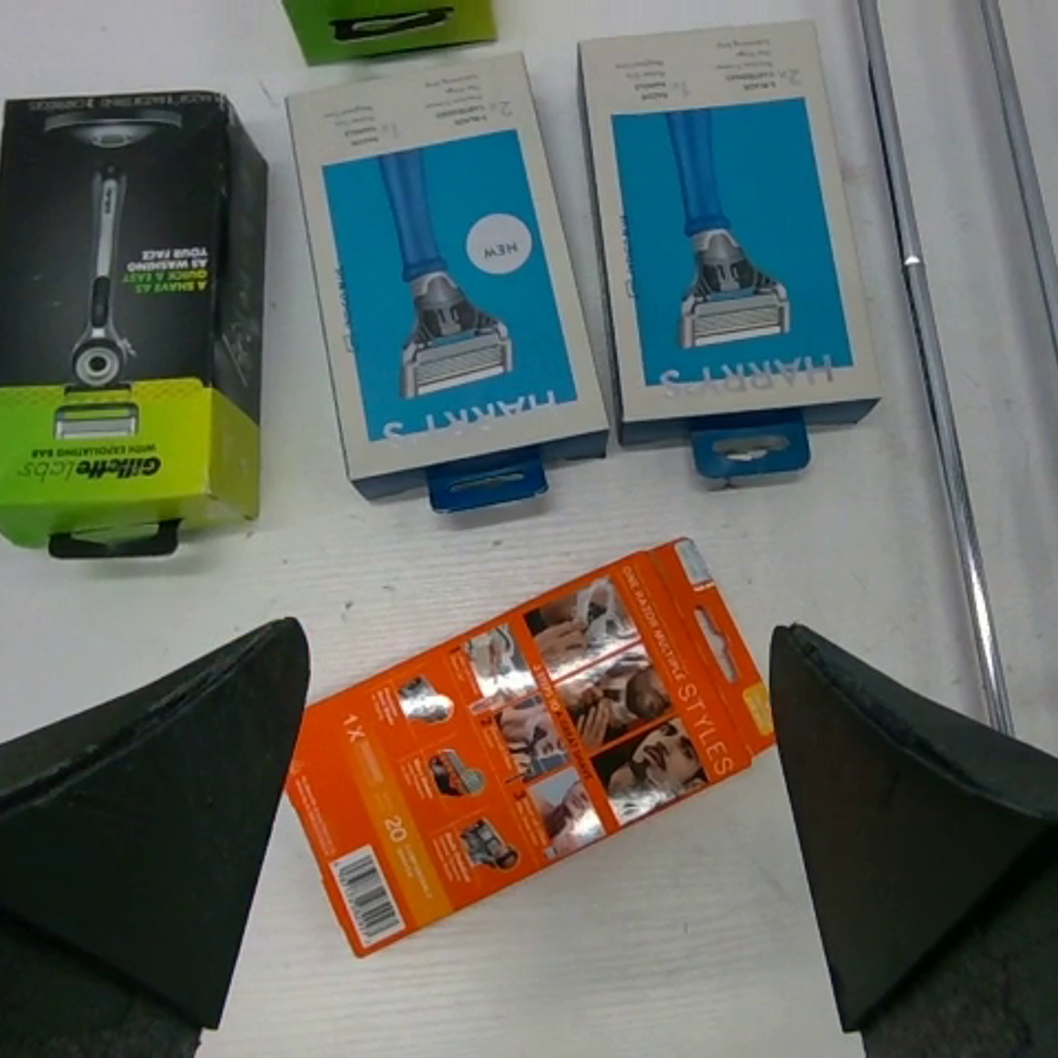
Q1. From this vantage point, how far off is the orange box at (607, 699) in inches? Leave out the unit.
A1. 13.7

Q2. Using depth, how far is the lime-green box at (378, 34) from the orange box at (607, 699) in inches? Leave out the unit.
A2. 13.1

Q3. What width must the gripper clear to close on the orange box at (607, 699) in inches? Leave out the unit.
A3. 3.7

